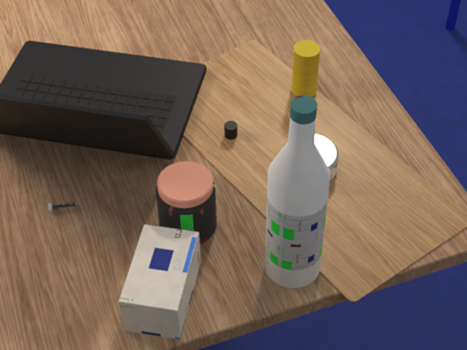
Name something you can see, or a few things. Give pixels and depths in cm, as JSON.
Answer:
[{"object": "laptop", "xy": [99, 88], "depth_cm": 141.7}, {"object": "bolt", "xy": [59, 205], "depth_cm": 125.4}]

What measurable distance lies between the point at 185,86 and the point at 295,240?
0.435 metres

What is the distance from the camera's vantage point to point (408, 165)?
1.312 metres

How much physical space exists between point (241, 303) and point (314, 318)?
31.55 inches

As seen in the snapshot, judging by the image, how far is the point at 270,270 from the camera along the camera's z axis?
1.161m

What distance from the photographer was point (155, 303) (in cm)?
106.9

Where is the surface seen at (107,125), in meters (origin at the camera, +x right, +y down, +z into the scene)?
(-0.173, -0.068, 1.182)

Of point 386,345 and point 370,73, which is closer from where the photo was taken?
point 370,73

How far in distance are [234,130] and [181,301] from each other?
0.352 m

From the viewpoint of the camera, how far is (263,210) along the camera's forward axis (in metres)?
1.254

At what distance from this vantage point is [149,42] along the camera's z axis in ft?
4.991

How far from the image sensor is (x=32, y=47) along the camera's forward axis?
149.2 cm

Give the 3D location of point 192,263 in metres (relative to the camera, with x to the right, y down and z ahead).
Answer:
(-0.054, 0.116, 1.125)

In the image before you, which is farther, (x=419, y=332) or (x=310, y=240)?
(x=419, y=332)

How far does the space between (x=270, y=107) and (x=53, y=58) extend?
0.384m

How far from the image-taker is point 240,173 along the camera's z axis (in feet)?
4.280

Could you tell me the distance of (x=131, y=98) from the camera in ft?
4.597

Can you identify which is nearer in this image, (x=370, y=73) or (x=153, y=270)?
(x=153, y=270)
